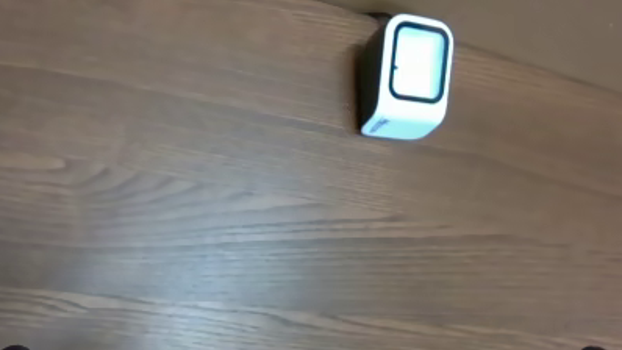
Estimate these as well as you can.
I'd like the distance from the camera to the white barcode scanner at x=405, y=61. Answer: about 21.8 inches
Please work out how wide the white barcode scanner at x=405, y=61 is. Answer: about 4.2 inches
